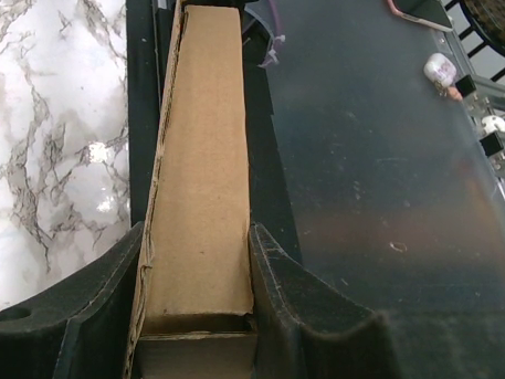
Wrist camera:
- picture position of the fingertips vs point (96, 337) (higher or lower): higher
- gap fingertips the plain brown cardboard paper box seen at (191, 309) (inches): 1.6
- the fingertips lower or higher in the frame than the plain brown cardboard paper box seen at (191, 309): higher
